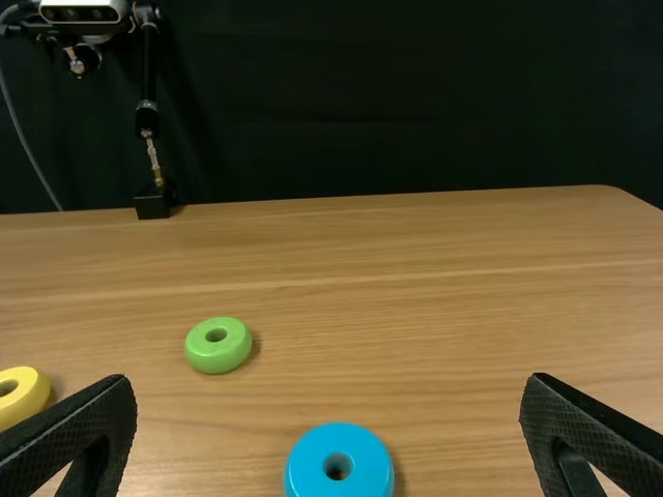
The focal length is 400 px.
The camera is separated from the spot at pixel (x=609, y=33) by 61 cm.
Straight-line distance, the spot at pixel (x=325, y=209) to the spot at pixel (x=609, y=33): 51 cm.
From the camera, the spot at pixel (x=325, y=209) is more distant than the spot at pixel (x=401, y=454) by 34 cm.
The spot at pixel (x=401, y=454) and the spot at pixel (x=381, y=279) sit about 20 cm from each other.
The estimated depth of the spot at pixel (x=485, y=151) from the camera is 70 cm.
